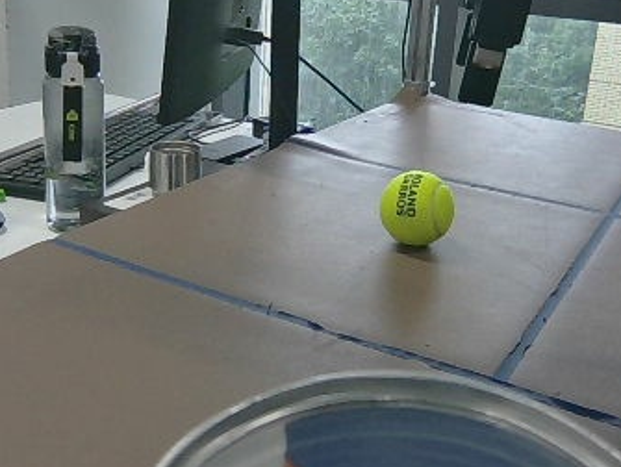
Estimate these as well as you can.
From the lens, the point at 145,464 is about 0.472 metres away.
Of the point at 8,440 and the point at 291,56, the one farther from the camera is the point at 291,56.
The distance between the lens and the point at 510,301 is 0.701 metres.
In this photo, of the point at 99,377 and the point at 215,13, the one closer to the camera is the point at 99,377.
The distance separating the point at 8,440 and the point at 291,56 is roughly 0.901 metres.
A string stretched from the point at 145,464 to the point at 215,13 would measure 0.812 metres.
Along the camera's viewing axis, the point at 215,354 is 0.587 metres out.
